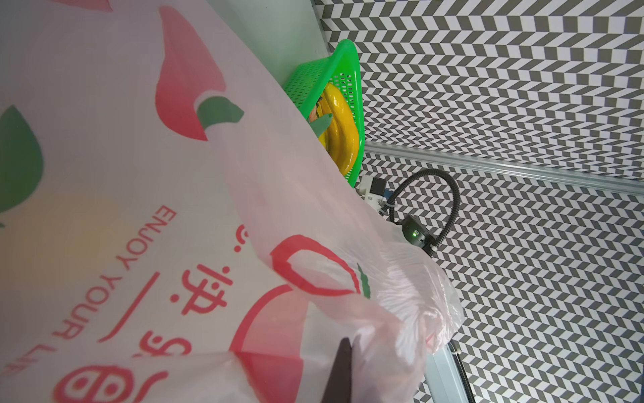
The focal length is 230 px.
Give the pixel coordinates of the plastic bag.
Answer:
(87, 70)

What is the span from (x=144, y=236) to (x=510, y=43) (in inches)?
23.87

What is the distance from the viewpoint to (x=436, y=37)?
1.483ft

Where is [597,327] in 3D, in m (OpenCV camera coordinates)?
(0.767, 0.308, 0.668)

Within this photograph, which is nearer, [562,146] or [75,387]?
[75,387]

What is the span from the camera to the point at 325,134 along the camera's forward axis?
0.475 meters

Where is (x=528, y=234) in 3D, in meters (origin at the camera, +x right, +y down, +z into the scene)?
(0.632, 0.053, 0.761)

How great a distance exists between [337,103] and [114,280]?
385 millimetres

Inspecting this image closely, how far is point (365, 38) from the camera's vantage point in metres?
0.496

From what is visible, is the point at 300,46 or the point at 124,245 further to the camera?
the point at 300,46

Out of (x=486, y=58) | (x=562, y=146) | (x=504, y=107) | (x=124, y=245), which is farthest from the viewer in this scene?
(x=562, y=146)

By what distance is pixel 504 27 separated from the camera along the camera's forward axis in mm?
401

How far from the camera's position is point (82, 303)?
0.096 meters

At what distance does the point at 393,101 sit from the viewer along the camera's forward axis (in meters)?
0.662

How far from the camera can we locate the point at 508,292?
75.0 centimetres

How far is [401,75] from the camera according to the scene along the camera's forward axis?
565 millimetres

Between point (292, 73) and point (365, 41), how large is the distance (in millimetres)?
210

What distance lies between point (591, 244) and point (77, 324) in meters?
1.093
